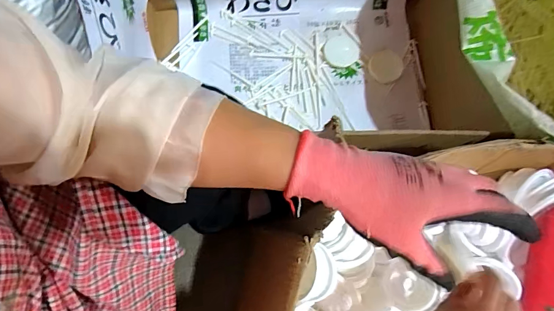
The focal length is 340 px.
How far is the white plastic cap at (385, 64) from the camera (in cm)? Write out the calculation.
Endpoints: (366, 66), (404, 66)
Actual size: about 8.8 cm
Apparent size = 404 - 366 = 38 px
Distance = focal length * actual size / apparent size = 340 * 8.8 / 38 = 78.7 cm
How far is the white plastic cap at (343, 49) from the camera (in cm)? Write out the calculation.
Endpoints: (322, 51), (359, 51)
Actual size: about 9.1 cm
Apparent size = 359 - 322 = 37 px
Distance = focal length * actual size / apparent size = 340 * 9.1 / 37 = 83.6 cm
